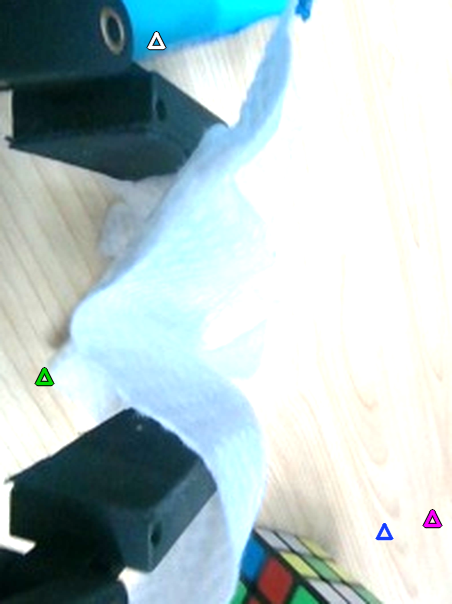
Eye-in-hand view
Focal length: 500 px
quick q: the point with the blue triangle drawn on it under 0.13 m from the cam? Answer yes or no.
No.
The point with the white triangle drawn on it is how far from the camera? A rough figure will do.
0.12 m.
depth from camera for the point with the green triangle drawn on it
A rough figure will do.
0.17 m.
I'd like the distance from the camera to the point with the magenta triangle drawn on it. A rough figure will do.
0.37 m.
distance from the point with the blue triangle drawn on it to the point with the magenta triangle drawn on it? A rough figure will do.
0.06 m.
